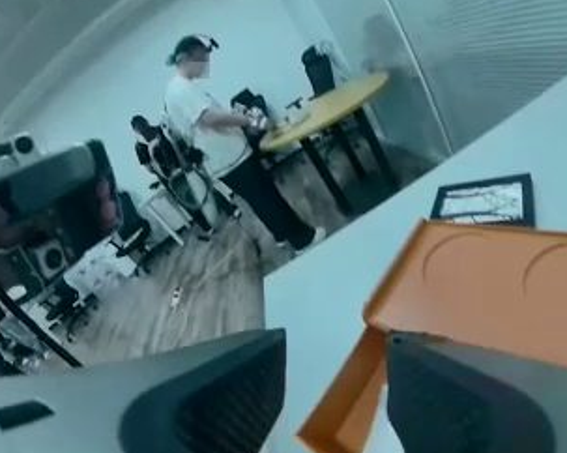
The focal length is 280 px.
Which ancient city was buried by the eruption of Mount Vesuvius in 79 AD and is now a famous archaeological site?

Pompeii

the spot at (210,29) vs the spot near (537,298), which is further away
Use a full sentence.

Comparing how far the spot at (210,29) and the spot near (537,298) are from the camera, the farther is the spot at (210,29).

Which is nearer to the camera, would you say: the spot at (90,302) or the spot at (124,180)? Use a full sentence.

Between the spot at (124,180) and the spot at (90,302), the nearer to the camera turns out to be the spot at (124,180).

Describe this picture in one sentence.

A tilted view from a gripper shows an open orange container and a dark-framed picture on a white surface, with a person in a white shirt and a cap standing at a yellow table in the room behind.

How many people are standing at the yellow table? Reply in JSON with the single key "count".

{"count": 1}

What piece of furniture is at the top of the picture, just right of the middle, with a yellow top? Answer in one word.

Table

